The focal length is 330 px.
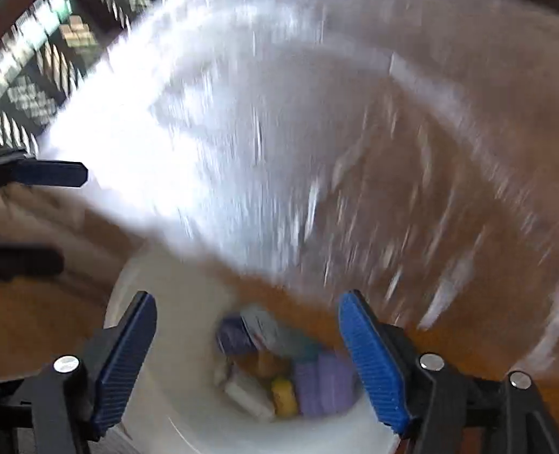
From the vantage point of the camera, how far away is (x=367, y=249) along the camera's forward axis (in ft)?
0.53

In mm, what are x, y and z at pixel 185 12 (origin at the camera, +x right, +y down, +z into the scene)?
(-113, -269, 340)

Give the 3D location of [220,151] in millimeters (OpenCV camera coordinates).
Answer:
(-39, -51, 219)

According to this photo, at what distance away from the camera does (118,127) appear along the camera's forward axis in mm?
278

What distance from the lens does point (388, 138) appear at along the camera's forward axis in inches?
7.07

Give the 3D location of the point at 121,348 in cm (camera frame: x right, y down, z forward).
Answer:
(-4.2, 3.3, 7.8)

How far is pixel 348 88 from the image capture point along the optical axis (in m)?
0.20

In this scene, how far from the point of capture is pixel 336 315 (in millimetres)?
153

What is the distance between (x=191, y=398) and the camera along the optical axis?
1.068 feet

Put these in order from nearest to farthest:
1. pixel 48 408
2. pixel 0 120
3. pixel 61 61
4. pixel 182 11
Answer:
1. pixel 48 408
2. pixel 182 11
3. pixel 0 120
4. pixel 61 61

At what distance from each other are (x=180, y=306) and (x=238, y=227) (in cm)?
18.3

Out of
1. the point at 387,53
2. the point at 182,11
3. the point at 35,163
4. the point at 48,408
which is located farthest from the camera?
the point at 182,11

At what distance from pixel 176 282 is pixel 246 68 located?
8.45 inches

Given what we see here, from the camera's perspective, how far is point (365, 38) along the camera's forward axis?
21.9 centimetres

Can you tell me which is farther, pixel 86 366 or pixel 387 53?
pixel 387 53

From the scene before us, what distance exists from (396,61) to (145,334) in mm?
221

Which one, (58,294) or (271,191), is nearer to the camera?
(271,191)

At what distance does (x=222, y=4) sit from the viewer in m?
0.32

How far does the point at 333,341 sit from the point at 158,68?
0.992ft

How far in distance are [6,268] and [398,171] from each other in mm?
190

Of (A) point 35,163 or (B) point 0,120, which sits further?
(B) point 0,120

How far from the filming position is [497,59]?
0.566 feet

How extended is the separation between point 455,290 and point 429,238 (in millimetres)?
29
